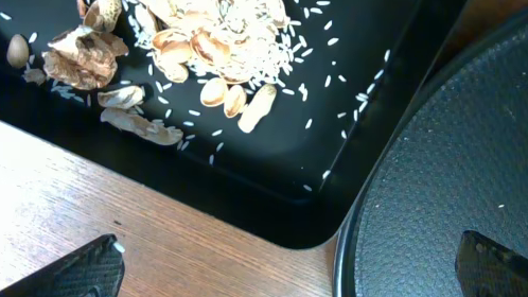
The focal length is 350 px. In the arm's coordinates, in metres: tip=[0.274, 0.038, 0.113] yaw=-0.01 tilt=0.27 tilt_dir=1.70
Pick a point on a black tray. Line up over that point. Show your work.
Black tray: at (274, 160)
Going straight down, the gripper lands at: (298, 147)
Error right in the image ≈ -0.015 m
Error up in the image ≈ -0.008 m
Image right, in the arm's axes = (cos(yaw), sin(yaw)) = (cos(-0.01), sin(-0.01)) = (1.000, -0.010)
Image up, in the arm's axes = (-sin(yaw), cos(yaw)) = (0.010, 1.000)
Move = error right × image right + error up × image up = -0.015 × (1.000, -0.010) + (-0.008) × (0.010, 1.000) = (-0.015, -0.008) m
Goal = tip + move = (0.274, 0.038) + (-0.015, -0.008) = (0.259, 0.030) m
Length of the move = √((-0.015)² + (-0.008)²) = 0.017 m
Lined up already (within 0.02 m)? 0.017 < 0.02, so yes
